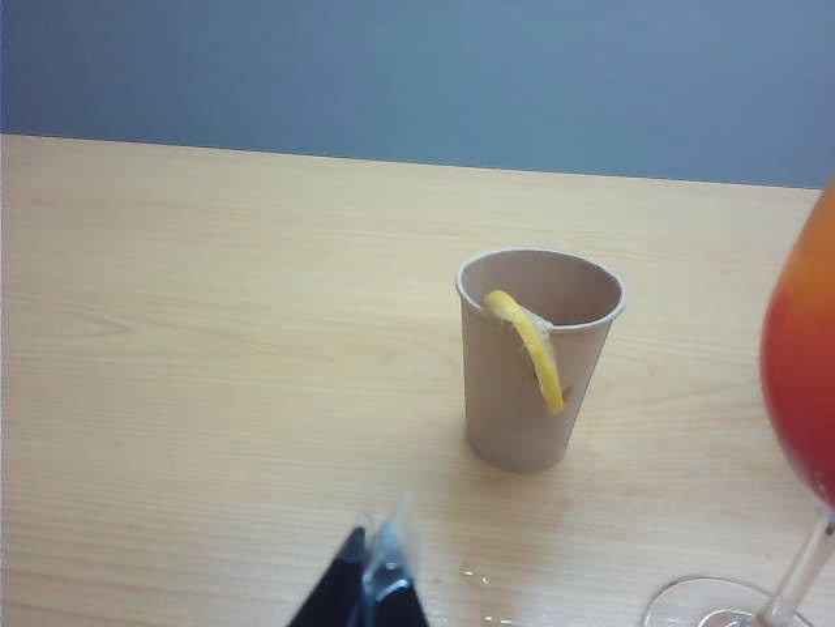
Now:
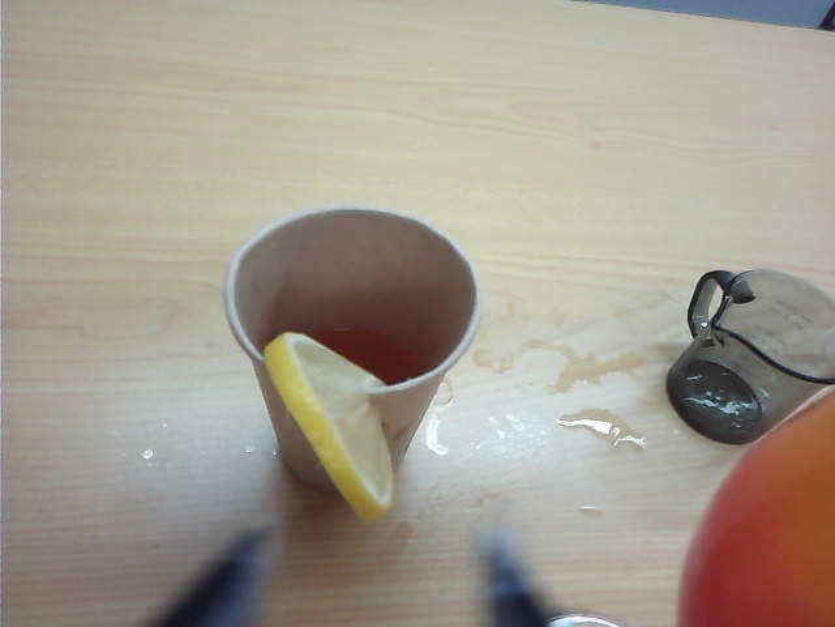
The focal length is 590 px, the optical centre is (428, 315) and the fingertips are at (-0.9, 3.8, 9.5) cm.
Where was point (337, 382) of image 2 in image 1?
[532, 317]
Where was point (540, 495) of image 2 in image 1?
[683, 495]
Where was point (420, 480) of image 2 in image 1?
[578, 473]
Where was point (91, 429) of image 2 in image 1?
[335, 413]
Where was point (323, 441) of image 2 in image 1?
[529, 335]
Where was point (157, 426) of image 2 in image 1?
[377, 415]
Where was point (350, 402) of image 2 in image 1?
[539, 329]
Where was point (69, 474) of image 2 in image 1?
[317, 436]
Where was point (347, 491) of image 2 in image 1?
[541, 371]
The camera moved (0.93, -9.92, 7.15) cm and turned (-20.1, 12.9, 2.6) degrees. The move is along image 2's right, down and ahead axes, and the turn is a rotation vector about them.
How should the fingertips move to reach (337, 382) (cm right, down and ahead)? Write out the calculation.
In image 1: (532, 317)
Lens distortion: small
With the camera's turn undone = (532, 317) rotated by (20.1, -12.9, -2.6) degrees = (394, 100)
Shift in y = 100 − 382 = -282 px
Pixels from centre = 100 − 315 = -215 px
Depth = (focal length × move down − pixels from centre × move ahead) ÷ shift = (590 × (-9.92) − (-215) × 7.15) ÷ (-282) = (-5852.8 − (-1537.25)) ÷ (-282) = -4315.55 ÷ (-282) = 15.3 cm
Right of the camera = (x − centre x) × depth ÷ focal length = (337 − 428) × 15.3 ÷ 590 = -2.4 cm
Down from the camera = (y − centre y) × depth ÷ focal length = (382 − 315) × 15.3 ÷ 590 = 1.7 cm
Offset = (right, down, depth) − fingertips = (-2.4, 1.7, 15.3) − (-0.9, 3.8, 9.5) = (-1.5, -2.1, 5.8) cm
If I closed now, would that point be between the fingertips? no
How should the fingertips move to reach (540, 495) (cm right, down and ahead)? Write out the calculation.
In image 1: (683, 495)
Lens distortion: small
With the camera's turn undone = (683, 495) rotated by (20.1, -12.9, -2.6) degrees = (532, 270)
Shift in y = 270 − 495 = -225 px
Pixels from centre = 270 − 315 = -45 px
Depth = (focal length × move down − pixels from centre × move ahead) ÷ shift = (590 × (-9.92) − (-45) × 7.15) ÷ (-225) = (-5852.8 − (-321.75)) ÷ (-225) = -5531.05 ÷ (-225) = 24.6 cm
Right of the camera = (x − centre x) × depth ÷ focal length = (540 − 428) × 24.6 ÷ 590 = 4.7 cm
Down from the camera = (y − centre y) × depth ÷ focal length = (495 − 315) × 24.6 ÷ 590 = 7.5 cm
Offset = (right, down, depth) − fingertips = (4.7, 7.5, 24.6) − (-0.9, 3.8, 9.5) = (5.6, 3.7, 15.1) cm
If I closed now, would that point be between the fingertips? no
